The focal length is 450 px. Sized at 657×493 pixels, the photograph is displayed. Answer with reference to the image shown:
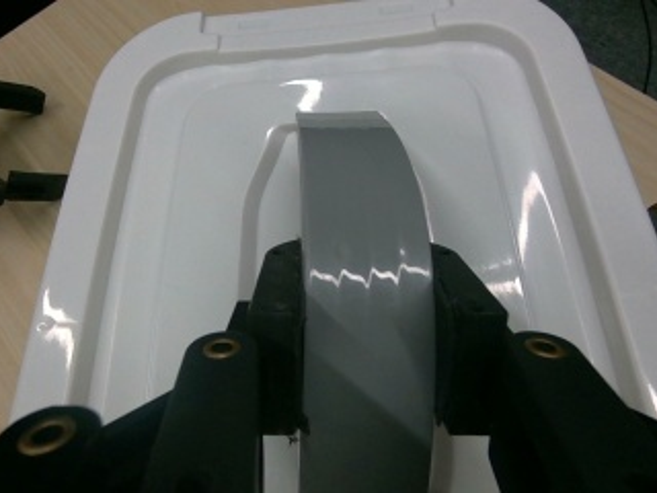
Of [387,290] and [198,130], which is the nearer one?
[387,290]

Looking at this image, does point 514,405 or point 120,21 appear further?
point 120,21

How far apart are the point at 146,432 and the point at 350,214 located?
0.171 ft

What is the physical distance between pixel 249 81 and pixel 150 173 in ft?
0.184

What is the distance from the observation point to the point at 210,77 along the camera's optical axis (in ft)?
0.613

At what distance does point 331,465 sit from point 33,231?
0.353 m

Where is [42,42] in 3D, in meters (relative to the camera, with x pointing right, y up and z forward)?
(-0.275, 0.197, 0.420)

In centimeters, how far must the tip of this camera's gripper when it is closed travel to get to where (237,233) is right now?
7.2

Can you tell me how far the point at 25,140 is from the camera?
375 millimetres

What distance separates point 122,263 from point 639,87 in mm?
1322

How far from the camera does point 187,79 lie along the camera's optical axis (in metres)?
0.187

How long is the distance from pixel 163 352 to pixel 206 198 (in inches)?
2.38

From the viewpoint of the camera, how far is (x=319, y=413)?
0.078m

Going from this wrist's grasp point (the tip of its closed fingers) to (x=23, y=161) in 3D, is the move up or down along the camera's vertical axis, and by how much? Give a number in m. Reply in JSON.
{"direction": "up", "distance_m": 0.078}

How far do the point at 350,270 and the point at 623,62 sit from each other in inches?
53.88

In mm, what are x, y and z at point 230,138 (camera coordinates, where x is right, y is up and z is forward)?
(-40, 44, 181)

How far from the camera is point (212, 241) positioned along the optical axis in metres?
0.170

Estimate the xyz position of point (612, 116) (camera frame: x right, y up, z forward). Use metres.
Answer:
(0.214, 0.098, 0.338)

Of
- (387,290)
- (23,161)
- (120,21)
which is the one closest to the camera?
(387,290)

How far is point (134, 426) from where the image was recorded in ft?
0.205

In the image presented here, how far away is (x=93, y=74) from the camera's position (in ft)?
1.306

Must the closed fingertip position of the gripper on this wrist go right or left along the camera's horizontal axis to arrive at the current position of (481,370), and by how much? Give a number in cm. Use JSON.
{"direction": "right", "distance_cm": 1.9}

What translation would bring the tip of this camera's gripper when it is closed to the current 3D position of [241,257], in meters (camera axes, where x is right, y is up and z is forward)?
(-0.039, 0.002, 0.054)

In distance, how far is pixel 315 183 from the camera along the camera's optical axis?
94 mm

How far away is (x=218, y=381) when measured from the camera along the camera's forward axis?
0.061 m

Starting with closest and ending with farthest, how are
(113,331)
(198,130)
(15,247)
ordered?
1. (113,331)
2. (198,130)
3. (15,247)

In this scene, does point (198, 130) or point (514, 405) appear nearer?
point (514, 405)
